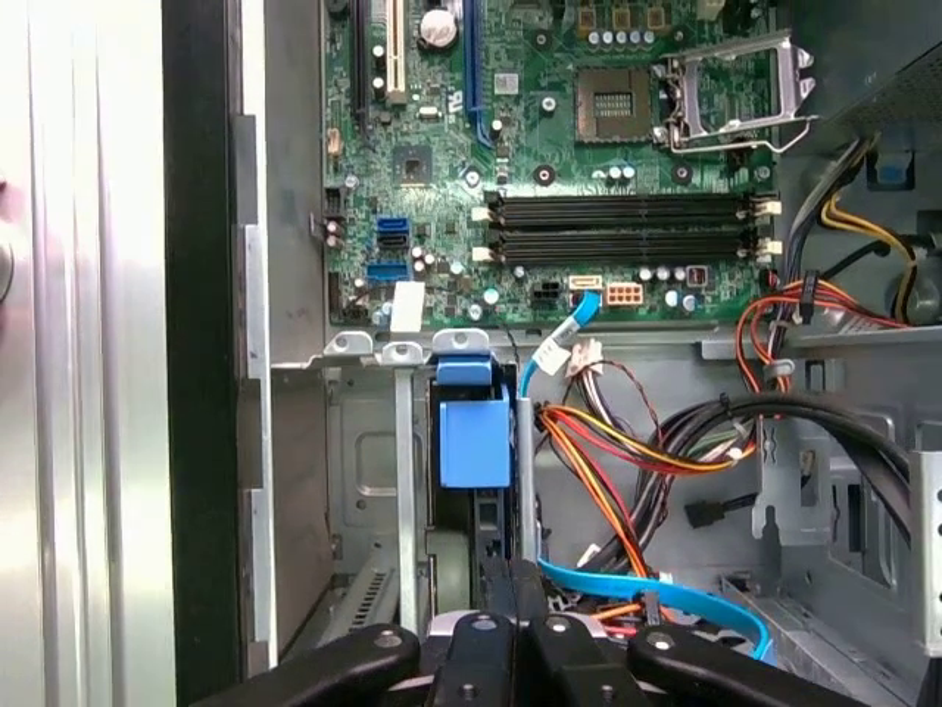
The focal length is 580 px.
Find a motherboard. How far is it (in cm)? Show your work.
Pixel: (505, 168)
Endpoints: (324, 164), (773, 164)
Span in the image = 773 - 324 = 449 px
True span ≈ 24.6 cm
Distance = focal length * true span / span in the image = 580 * 24.6 / 449 = 31.8 cm
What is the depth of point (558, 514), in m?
0.33
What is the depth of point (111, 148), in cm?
34.0
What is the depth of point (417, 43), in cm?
31.5
